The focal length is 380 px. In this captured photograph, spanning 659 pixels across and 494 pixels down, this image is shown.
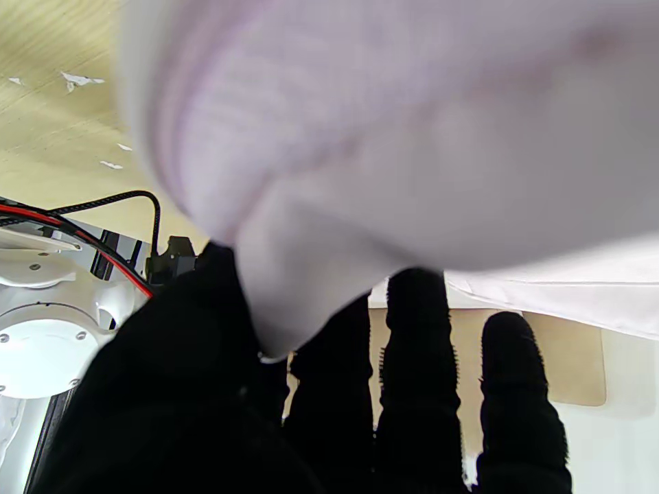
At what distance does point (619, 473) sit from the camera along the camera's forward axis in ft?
1.350

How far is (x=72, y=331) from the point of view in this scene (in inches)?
11.01

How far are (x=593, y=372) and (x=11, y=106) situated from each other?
27.39 inches

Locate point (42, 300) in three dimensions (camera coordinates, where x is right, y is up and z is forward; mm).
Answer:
(-211, -39, 277)

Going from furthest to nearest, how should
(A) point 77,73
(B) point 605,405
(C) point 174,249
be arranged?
(B) point 605,405 → (C) point 174,249 → (A) point 77,73

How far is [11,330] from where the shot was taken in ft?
0.846

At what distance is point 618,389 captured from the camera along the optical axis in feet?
1.444

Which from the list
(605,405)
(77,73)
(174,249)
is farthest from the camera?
(605,405)

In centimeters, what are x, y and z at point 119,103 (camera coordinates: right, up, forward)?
(-17.2, 11.7, 31.0)

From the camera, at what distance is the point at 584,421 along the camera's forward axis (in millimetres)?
446

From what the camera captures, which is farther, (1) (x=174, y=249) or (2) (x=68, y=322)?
(1) (x=174, y=249)

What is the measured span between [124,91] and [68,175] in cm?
31.9

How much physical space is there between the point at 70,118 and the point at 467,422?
1.918ft

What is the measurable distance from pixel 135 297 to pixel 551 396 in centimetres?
50.6

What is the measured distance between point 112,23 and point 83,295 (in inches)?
7.88

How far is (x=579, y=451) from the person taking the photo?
43.9cm

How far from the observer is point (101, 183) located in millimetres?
544

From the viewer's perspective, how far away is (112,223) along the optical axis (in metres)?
0.825

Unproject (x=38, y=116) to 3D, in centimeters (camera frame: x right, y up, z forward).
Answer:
(-27.6, 12.3, 36.0)

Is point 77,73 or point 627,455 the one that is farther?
point 627,455

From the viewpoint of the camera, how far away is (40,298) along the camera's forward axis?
277 millimetres

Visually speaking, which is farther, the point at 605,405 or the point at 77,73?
the point at 605,405

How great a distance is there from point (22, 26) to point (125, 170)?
25.1 centimetres
